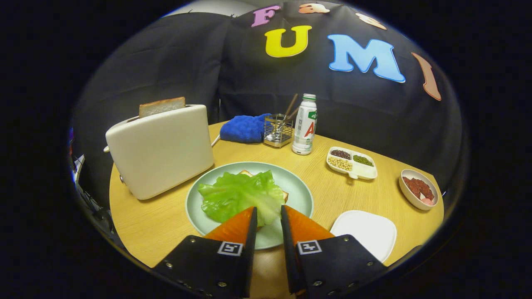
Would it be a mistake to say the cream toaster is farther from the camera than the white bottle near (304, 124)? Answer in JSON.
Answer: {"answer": "yes"}
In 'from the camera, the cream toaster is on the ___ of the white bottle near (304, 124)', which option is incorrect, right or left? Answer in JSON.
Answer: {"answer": "right"}
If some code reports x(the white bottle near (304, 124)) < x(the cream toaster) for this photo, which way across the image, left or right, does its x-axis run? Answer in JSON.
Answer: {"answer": "left"}
